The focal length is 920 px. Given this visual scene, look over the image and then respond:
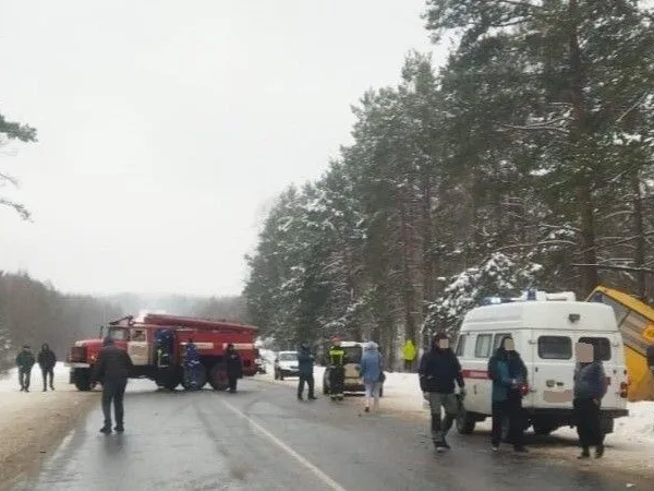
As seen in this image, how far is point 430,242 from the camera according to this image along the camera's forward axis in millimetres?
50514

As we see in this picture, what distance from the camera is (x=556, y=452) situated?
1441 centimetres

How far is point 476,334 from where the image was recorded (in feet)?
57.6

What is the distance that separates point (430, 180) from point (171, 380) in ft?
77.7

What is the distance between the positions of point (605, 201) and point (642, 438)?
6.22m

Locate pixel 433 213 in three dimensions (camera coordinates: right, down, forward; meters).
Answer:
(6.07, -1.84, 52.36)

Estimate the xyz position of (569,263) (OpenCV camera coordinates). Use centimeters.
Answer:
(734, 54, 2778)

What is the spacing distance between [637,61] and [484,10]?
7940mm

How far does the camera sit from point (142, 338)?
33667mm

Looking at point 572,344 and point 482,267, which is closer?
point 572,344

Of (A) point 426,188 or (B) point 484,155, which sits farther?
(A) point 426,188

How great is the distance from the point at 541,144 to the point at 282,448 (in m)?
14.9

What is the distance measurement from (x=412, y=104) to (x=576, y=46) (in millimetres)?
27366

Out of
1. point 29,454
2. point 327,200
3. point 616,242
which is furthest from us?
point 327,200

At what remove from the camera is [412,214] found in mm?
55323

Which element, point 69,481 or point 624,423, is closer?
point 69,481

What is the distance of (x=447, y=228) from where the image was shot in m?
48.4

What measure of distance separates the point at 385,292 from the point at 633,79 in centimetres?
3913

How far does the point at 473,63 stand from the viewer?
89.9ft

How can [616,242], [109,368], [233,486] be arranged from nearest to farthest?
[233,486] < [109,368] < [616,242]

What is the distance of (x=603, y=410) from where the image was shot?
49.4ft

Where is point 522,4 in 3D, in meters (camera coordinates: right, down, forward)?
(5.22, -6.41, 24.46)

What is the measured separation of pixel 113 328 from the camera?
3382cm
